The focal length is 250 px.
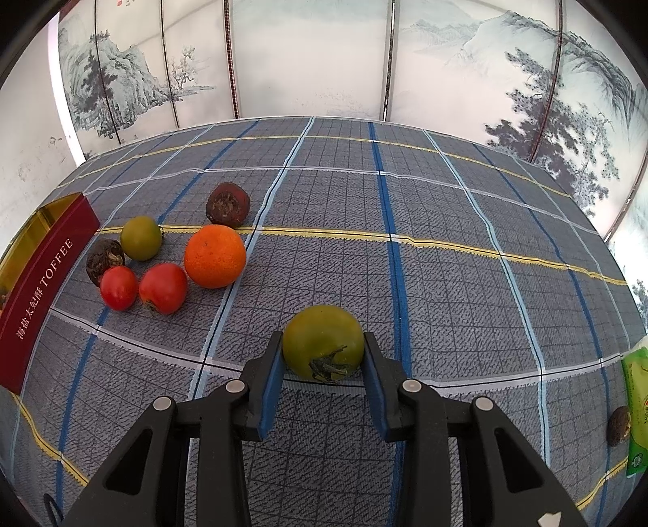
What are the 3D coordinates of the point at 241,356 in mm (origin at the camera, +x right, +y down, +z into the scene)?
(-43, 43, 123)

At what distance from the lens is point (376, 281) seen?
0.507 feet

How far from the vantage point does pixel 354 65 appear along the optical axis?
53.0 cm

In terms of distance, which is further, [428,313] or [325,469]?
[428,313]

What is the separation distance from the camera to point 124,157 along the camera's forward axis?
1.181 feet

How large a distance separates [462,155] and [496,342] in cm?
32.1

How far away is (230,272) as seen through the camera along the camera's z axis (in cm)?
13.8

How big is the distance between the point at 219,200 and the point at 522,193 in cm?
37.9

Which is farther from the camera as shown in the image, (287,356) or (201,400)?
(287,356)

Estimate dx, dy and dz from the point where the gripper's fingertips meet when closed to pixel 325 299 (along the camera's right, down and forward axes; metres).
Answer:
(0.001, -0.022, 0.017)

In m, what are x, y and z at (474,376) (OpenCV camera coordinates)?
(0.085, 0.057, 0.111)

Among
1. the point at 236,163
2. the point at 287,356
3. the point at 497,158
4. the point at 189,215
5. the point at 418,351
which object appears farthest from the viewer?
the point at 497,158

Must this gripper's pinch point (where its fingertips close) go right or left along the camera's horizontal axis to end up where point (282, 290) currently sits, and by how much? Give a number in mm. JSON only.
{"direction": "left", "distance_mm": 25}

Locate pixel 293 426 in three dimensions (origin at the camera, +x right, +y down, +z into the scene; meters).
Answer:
(-0.013, 0.071, 0.100)

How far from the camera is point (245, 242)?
17.8 cm

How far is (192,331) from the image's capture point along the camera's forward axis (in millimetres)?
131

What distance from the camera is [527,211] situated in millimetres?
225

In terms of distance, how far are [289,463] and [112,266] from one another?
17.2 cm

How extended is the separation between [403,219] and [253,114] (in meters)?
0.759

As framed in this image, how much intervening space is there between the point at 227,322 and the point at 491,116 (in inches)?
31.87

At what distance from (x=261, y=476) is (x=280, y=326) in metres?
0.082

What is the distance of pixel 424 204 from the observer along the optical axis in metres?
0.213

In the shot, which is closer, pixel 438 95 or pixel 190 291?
pixel 190 291

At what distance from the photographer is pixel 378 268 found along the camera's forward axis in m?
0.162

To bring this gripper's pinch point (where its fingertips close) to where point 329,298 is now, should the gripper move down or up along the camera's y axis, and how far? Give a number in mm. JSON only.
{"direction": "up", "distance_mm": 23}

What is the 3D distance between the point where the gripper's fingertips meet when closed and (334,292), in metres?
0.034

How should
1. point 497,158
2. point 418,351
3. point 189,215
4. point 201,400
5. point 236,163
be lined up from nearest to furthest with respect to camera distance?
point 201,400
point 418,351
point 189,215
point 236,163
point 497,158
